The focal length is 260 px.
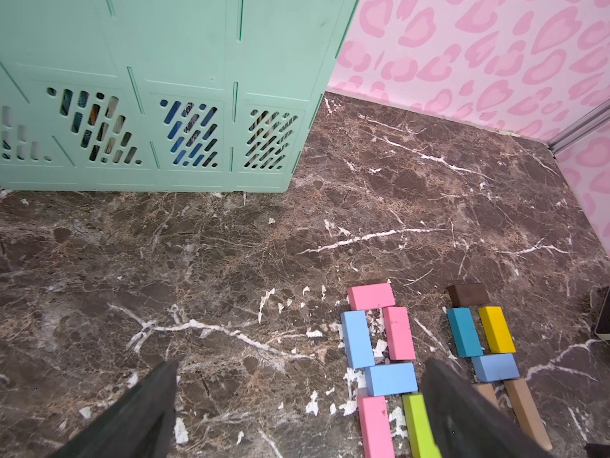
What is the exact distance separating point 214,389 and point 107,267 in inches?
6.67

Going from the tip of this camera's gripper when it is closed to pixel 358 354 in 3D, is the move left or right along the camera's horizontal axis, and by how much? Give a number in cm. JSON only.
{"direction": "right", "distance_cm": 6.4}

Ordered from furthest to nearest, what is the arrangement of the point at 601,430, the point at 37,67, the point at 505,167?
the point at 505,167, the point at 601,430, the point at 37,67

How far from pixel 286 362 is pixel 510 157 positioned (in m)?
0.663

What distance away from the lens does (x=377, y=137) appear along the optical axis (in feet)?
1.640

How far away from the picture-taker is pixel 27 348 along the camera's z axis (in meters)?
0.233

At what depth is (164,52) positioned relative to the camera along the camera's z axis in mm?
190

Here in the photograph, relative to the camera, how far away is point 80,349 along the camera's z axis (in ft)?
0.802

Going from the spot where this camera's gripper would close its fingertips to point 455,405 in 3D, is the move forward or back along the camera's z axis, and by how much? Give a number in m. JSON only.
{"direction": "back", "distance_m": 0.017}

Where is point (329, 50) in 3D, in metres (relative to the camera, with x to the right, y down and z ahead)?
(0.020, -0.137, 0.211)

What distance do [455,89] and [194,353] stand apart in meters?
0.677

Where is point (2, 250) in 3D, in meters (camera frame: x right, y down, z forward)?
(-0.312, 0.020, 0.258)

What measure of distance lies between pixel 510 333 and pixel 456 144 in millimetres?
365

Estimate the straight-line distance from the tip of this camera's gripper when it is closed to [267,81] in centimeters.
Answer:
21.8

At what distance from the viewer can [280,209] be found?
372mm

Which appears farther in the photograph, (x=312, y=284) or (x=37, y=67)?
(x=312, y=284)

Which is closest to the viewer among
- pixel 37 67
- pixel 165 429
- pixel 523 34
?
pixel 165 429

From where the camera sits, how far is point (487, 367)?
0.346m

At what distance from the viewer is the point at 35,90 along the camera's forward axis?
19.7 cm

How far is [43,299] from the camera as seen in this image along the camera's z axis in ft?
0.825

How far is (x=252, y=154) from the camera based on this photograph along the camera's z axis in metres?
0.301

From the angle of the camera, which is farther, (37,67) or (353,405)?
(353,405)

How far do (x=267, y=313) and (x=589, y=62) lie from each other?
0.801 metres

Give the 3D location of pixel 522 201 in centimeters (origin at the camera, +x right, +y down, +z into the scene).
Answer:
(46.1, -5.4, 54.9)

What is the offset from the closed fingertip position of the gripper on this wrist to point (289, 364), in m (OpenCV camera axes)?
(-0.016, 0.095, 0.197)

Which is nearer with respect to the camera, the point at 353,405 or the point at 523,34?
the point at 353,405

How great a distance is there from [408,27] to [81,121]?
0.512 m
